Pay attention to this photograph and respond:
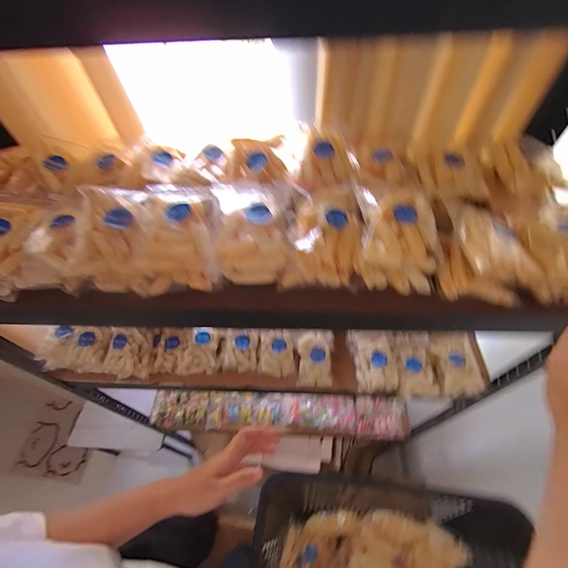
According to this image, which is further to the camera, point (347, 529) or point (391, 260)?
point (347, 529)

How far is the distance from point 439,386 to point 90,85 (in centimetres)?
75.0

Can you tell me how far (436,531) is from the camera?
0.645 metres

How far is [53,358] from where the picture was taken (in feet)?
1.885

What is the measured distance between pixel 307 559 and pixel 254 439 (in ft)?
1.591

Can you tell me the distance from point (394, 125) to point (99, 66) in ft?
1.408

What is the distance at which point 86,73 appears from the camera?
1.265ft

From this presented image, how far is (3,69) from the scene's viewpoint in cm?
39.0

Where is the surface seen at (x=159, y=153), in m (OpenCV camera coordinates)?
(-0.186, -0.195, 0.449)

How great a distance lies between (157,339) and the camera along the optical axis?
649 millimetres

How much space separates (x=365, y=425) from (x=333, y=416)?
11.6 centimetres

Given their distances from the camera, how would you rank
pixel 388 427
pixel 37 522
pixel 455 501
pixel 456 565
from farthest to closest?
pixel 388 427 > pixel 456 565 > pixel 455 501 > pixel 37 522

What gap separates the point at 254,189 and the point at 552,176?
1.283ft

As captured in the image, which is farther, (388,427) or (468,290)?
(388,427)

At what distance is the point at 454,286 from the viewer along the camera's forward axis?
336 mm

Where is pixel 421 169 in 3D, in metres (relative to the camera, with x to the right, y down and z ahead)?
(0.200, -0.167, 0.437)

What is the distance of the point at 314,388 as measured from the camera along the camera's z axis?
0.612 metres

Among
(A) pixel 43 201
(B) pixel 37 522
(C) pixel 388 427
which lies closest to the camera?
(B) pixel 37 522

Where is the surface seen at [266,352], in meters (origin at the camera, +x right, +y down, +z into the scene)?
(-0.034, 0.138, 0.602)

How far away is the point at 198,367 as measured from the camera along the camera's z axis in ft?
2.035

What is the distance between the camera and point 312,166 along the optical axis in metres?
0.417

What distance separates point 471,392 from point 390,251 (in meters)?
0.419

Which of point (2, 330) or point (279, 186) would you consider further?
point (2, 330)
